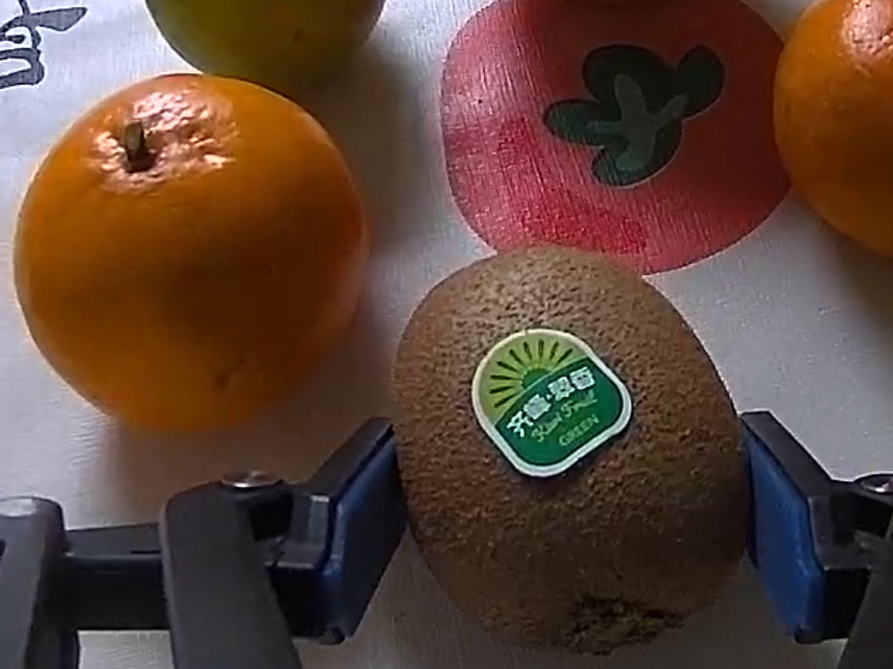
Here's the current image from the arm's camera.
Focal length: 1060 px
Q1. Is the kiwi more than 60 mm wide from edge to edge?
A1. No

Q2. The kiwi is the target. Which way does the tangerine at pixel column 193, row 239 have to move in the image to reach it, right or left?
A2. right

Q3. Hey, in this wrist-cam shot, is the tangerine down or up from the kiwi?
A3. up

